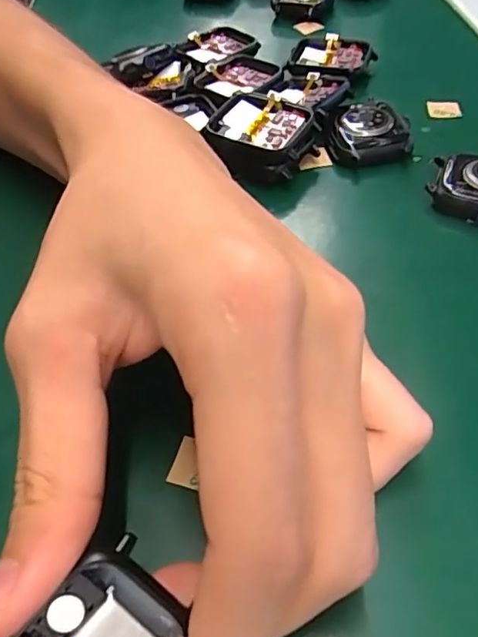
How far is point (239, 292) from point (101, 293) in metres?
0.04

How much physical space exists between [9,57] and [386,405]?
188 mm

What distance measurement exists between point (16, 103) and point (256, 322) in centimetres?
16.0

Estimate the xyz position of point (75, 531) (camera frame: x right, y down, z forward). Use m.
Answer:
(-0.033, 0.043, 0.106)

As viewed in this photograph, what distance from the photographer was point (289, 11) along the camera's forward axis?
355 millimetres

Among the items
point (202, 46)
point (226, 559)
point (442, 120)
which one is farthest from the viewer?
point (202, 46)

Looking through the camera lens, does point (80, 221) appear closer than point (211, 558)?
No

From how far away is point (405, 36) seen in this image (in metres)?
0.34

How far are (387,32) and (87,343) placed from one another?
323 mm

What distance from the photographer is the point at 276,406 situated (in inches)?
3.81

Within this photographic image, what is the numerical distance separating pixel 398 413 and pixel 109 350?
0.249 feet

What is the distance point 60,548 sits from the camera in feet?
0.34

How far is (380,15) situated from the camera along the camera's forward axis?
14.56 inches

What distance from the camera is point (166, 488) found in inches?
5.95

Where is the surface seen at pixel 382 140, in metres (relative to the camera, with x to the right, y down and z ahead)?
(0.065, -0.081, 0.241)

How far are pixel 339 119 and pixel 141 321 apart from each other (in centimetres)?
17.8

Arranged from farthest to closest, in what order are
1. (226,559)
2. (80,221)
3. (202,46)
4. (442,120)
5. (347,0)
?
1. (347,0)
2. (202,46)
3. (442,120)
4. (80,221)
5. (226,559)

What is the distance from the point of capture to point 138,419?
6.29 inches

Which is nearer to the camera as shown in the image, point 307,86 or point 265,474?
point 265,474

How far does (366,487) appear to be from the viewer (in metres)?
0.11

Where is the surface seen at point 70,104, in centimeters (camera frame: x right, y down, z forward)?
(-5.6, -7.1, 17.4)

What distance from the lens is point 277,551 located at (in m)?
0.09

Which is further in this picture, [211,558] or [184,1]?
[184,1]
